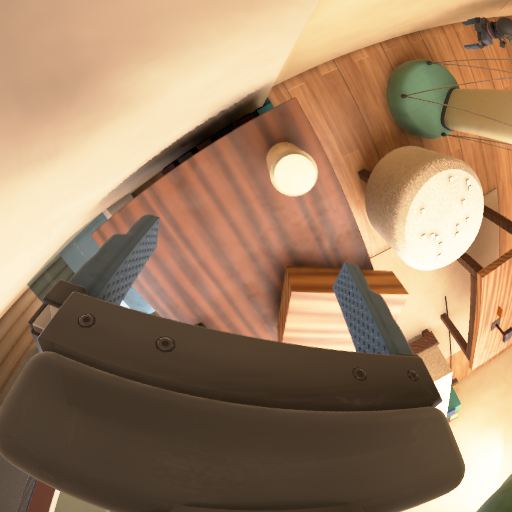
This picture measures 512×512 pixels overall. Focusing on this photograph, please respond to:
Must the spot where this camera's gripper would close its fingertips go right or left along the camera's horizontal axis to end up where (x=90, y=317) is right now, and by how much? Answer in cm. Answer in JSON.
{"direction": "left", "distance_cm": 3.8}

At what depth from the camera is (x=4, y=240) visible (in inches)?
6.30

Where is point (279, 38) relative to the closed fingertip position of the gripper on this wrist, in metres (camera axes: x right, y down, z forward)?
(0.022, -0.178, 0.013)

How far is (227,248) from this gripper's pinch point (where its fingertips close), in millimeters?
438

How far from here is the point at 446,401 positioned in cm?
213.1

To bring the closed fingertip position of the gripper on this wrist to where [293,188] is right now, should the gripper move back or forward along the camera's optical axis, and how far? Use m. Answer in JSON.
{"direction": "forward", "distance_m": 0.227}

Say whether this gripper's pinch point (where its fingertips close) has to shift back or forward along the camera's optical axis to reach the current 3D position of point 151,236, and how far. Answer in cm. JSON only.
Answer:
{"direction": "back", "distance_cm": 2.1}

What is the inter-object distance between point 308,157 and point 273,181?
6.4cm

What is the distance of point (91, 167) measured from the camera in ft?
0.70

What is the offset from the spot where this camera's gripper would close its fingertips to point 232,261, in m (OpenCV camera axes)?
(-0.051, 0.014, 0.450)

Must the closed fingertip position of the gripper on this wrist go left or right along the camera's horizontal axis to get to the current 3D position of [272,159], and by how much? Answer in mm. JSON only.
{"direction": "right", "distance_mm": 27}

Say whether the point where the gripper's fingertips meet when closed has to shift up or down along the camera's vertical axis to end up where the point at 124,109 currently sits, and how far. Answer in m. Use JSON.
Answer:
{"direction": "up", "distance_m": 0.093}

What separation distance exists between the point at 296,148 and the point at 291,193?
0.234 feet

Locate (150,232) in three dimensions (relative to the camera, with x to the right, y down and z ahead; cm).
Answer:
(-5.4, -1.2, 12.9)

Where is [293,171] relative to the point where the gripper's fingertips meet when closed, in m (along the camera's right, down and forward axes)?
(0.057, -0.121, 0.214)

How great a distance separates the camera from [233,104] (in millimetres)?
496

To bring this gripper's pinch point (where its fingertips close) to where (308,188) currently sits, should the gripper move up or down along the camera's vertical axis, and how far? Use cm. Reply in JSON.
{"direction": "up", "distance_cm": 9.9}

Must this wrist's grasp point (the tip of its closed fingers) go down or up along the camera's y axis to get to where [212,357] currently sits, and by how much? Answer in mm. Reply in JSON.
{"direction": "down", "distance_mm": 24}

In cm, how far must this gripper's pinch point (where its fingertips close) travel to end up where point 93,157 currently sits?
16.5

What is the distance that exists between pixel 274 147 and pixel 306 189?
0.420ft
